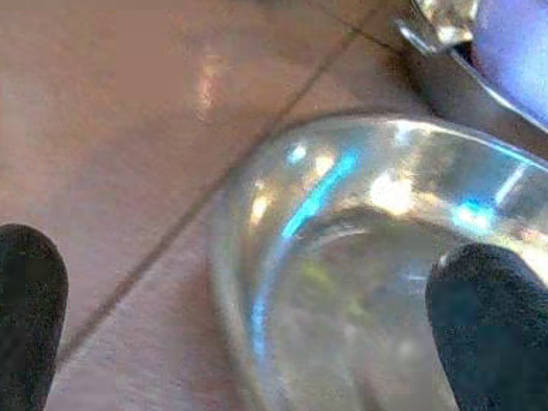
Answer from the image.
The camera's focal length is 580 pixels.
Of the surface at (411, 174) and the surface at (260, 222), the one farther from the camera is the surface at (411, 174).
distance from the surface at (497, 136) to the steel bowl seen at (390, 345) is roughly 12 cm
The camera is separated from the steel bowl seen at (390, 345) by 16 cm.
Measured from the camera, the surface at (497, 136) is 24 cm away.
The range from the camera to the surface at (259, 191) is 17 cm.
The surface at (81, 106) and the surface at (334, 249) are 10 cm apart.
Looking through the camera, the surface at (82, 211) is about 16 cm away.
